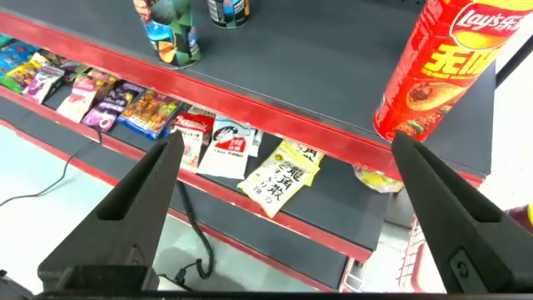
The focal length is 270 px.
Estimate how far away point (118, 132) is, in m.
0.875
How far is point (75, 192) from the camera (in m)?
1.351
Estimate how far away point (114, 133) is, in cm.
87.6
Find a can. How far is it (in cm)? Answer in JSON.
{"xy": [463, 28], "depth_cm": 19.4}
